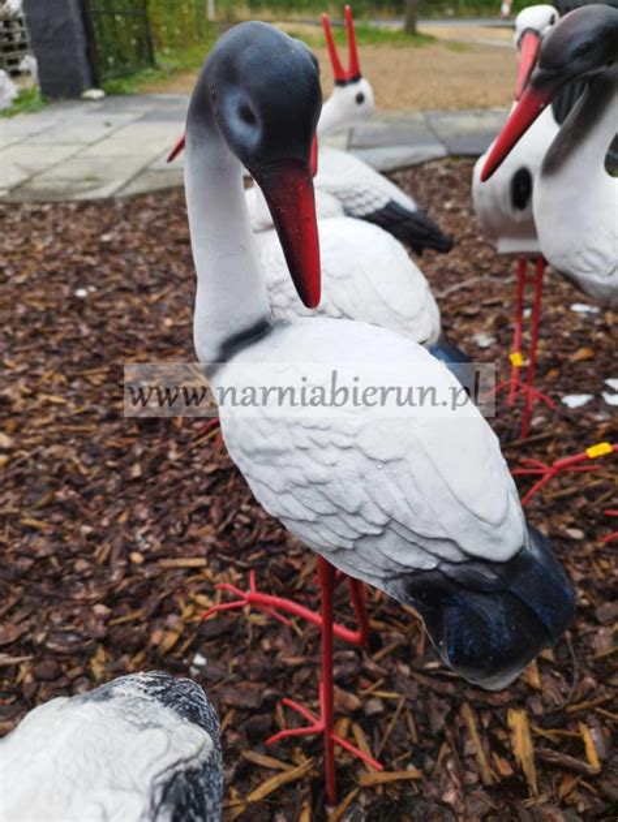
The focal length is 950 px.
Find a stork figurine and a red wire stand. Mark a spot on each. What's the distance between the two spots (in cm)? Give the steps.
Stork figurine: pixel (352, 460), depth ~ 71.2 cm
Red wire stand: pixel (327, 653), depth ~ 89.2 cm
Offset across the image ~ 19.1 cm
Depth offset = 89.2 - 71.2 = 18.0 cm
Distance = sqrt(offset across the image**2 + depth offset**2) = sqrt(19.1**2 + 18.0**2) = 26.2 cm
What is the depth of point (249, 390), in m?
0.771
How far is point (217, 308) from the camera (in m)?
0.814
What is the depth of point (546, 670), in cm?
100.0
